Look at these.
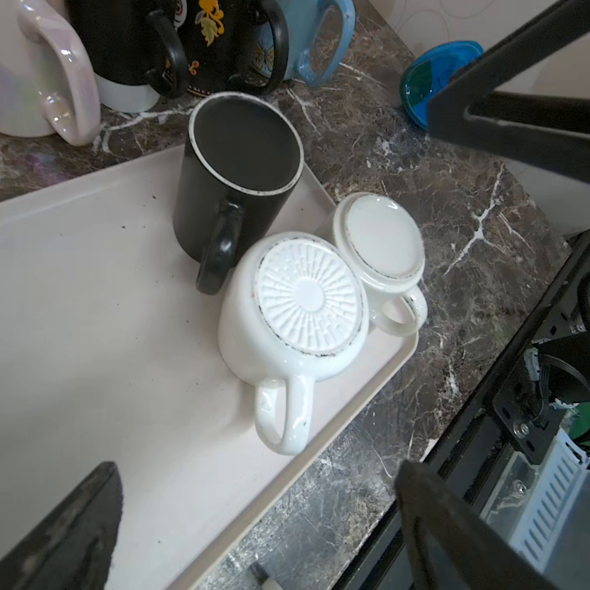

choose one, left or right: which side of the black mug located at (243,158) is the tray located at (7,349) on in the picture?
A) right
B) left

B)

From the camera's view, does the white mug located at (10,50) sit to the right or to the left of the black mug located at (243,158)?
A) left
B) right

A)

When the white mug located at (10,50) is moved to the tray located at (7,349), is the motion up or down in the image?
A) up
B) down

B)

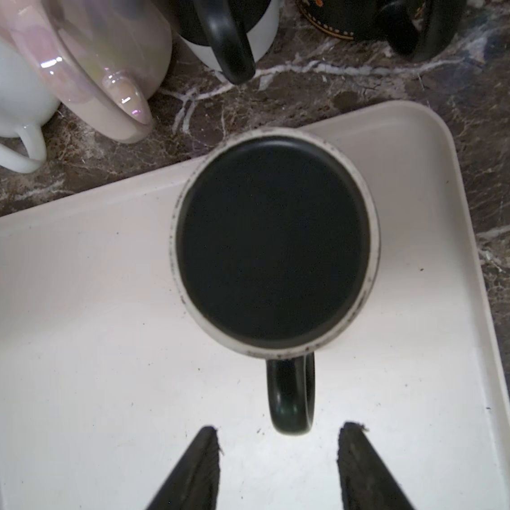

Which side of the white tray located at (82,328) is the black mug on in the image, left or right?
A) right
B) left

A)

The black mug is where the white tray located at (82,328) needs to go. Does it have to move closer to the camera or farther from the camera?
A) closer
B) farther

A)

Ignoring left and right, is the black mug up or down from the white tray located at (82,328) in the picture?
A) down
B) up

B)

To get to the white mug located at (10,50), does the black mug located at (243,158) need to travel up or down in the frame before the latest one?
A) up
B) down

A)

